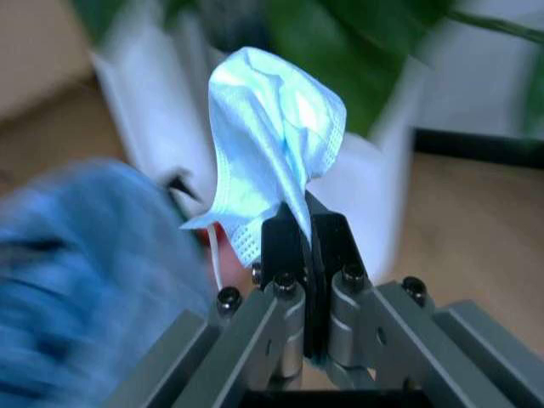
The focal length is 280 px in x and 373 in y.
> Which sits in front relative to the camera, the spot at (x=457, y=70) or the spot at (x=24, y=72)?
Of the spot at (x=457, y=70) and the spot at (x=24, y=72), the shallower in depth is the spot at (x=24, y=72).
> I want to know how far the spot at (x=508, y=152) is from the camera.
The spot at (x=508, y=152) has a depth from the camera of 0.734 metres.
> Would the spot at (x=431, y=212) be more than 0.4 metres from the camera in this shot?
yes
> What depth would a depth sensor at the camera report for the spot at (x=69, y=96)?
The distance from the camera to the spot at (x=69, y=96) is 0.664 metres.
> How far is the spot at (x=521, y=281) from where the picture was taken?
In this image, the depth of the spot at (x=521, y=281) is roughly 0.545 metres.
